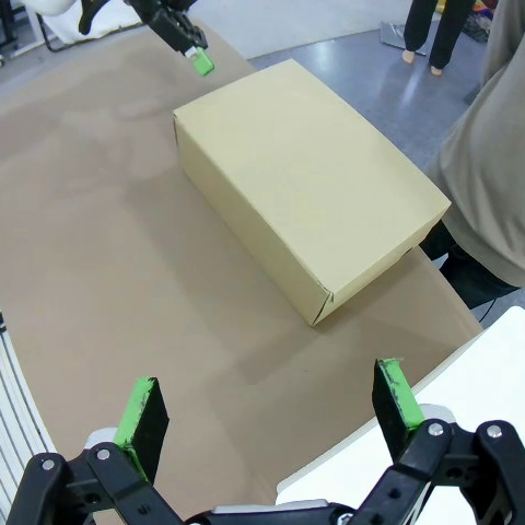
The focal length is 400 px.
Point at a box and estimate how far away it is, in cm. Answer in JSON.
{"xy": [321, 197], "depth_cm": 45.9}
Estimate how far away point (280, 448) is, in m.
0.450
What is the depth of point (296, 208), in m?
0.452
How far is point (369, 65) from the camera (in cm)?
224.4
